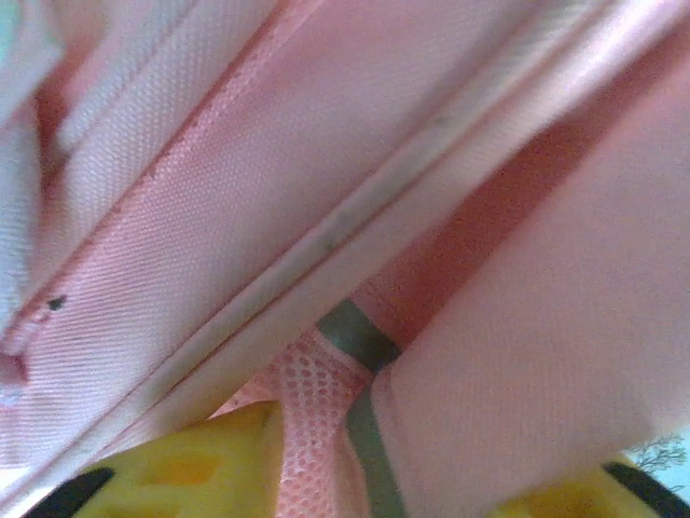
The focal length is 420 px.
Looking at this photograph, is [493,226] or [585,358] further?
[493,226]

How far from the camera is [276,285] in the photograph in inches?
3.28

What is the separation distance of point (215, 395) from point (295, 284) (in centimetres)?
3.0

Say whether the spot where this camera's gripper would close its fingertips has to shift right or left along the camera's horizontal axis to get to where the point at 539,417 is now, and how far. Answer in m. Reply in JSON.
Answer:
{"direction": "right", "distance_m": 0.027}

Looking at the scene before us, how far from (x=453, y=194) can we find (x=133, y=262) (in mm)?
66

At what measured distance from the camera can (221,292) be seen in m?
0.09

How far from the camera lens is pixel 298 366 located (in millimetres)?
98

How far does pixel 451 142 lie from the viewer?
0.234 feet

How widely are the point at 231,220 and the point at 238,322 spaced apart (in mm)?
21

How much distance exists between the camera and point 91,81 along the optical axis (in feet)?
0.27

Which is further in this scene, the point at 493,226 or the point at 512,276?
the point at 493,226

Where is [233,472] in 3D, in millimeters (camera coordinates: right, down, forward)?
(-17, 32, 63)

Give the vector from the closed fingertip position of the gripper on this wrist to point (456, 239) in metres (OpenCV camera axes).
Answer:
(0.023, -0.040, 0.002)

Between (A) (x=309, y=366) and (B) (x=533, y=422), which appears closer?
(B) (x=533, y=422)

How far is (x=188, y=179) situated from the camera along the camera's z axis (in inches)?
3.31

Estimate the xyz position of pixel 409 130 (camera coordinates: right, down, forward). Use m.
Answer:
(0.010, -0.022, 0.072)

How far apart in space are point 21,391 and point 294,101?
86 millimetres

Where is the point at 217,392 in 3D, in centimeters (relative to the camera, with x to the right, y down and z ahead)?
(-2.8, 2.8, 8.9)

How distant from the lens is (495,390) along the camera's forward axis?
0.213ft

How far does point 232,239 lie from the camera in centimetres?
8.1

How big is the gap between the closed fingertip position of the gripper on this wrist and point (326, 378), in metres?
0.01

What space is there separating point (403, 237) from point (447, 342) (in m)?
0.02

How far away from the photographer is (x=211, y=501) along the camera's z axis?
0.184 feet
